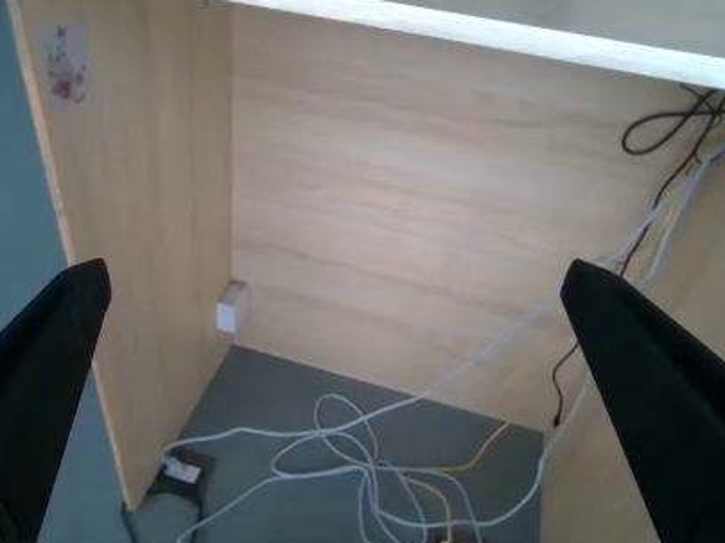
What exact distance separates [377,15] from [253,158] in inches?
27.16

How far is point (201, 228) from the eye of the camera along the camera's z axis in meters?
1.018

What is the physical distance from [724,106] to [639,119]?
9.9 centimetres

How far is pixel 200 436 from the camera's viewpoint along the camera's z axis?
1188 mm

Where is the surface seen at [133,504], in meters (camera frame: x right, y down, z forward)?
(-0.421, 0.428, 1.030)

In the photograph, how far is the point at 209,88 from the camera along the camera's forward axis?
2.998 feet

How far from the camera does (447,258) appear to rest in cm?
112.1

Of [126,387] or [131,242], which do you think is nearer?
[131,242]

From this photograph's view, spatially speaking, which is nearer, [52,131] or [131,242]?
[52,131]

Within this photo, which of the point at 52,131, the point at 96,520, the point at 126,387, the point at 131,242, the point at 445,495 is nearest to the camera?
the point at 52,131

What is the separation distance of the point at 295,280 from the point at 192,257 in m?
0.267

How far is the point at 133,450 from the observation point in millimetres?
973

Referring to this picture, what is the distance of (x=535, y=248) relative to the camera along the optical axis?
1071mm

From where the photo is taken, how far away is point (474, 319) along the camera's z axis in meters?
1.191

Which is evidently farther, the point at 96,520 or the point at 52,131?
the point at 96,520

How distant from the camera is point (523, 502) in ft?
3.886

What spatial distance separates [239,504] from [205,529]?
78 mm

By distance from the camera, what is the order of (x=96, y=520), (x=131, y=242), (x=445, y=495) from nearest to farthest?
(x=131, y=242)
(x=96, y=520)
(x=445, y=495)

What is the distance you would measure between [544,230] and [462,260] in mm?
152

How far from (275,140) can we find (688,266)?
665 millimetres

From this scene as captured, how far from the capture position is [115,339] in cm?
80.6

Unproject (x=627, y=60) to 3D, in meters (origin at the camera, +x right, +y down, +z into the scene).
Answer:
(0.166, -0.135, 0.406)

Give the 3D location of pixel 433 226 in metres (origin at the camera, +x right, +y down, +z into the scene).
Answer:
(0.120, -0.080, 1.085)
